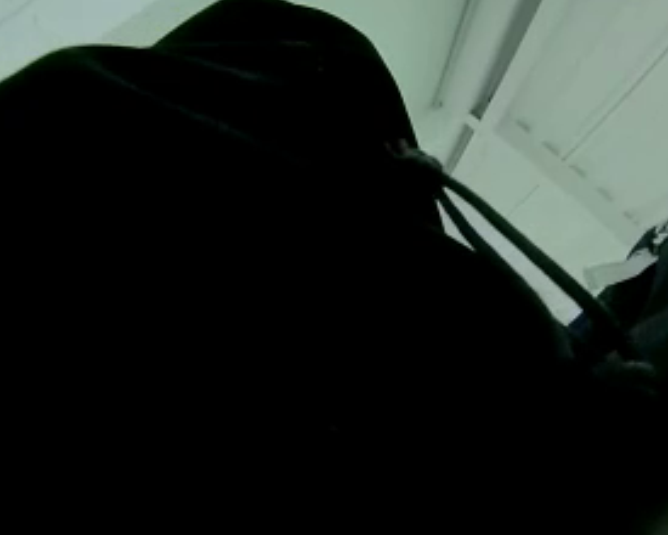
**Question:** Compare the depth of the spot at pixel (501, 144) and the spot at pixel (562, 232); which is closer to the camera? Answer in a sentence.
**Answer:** The spot at pixel (501, 144) sits closer.

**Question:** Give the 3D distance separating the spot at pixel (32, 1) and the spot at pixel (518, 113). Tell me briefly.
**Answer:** About 2.42 m.

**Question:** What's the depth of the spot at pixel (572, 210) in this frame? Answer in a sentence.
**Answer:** The depth is 2.32 m.

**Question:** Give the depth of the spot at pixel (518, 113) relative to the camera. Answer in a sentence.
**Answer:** The depth is 2.04 m.

